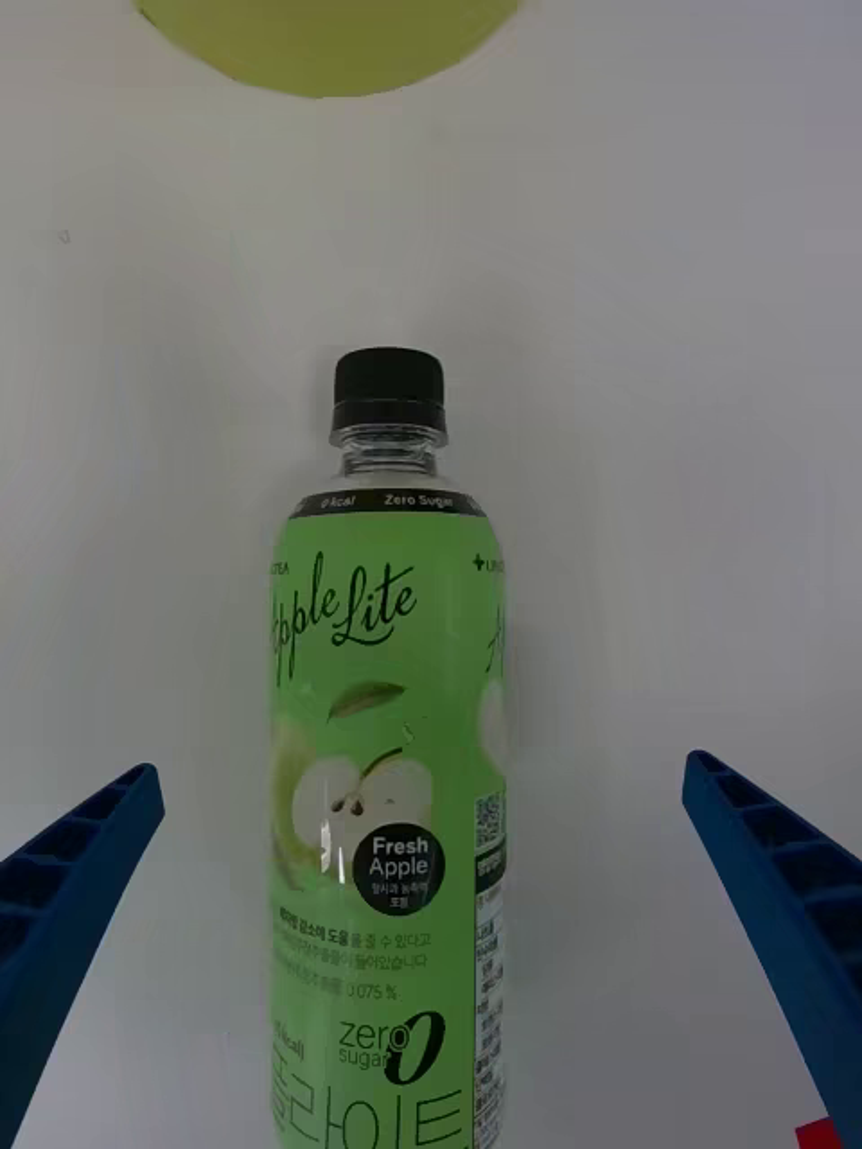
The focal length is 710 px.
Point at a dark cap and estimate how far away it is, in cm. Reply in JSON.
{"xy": [372, 385], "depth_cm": 18.2}
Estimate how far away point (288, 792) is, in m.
0.173
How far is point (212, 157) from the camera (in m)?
0.225
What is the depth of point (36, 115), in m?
0.220
